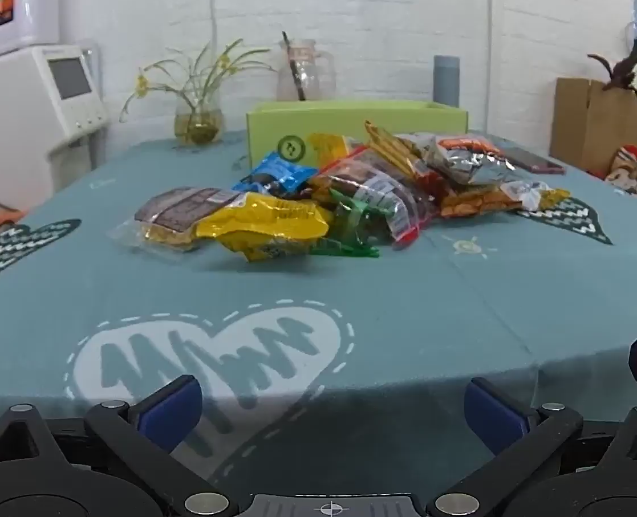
1. whether the spot at pixel (122, 289) is farther from the viewer than the spot at pixel (375, 242)
No.
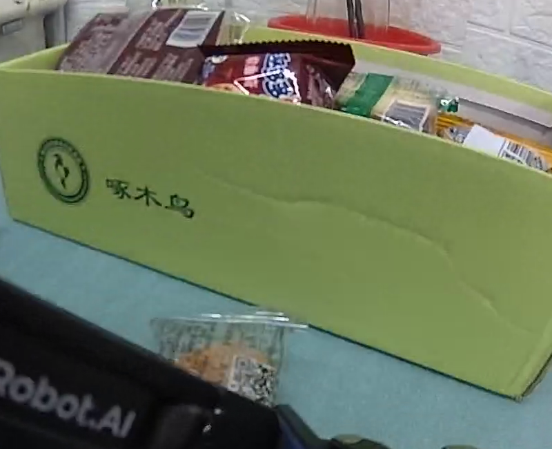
2. whether the spot at pixel (446, 219) is farther from the viewer than the spot at pixel (91, 298)
No.
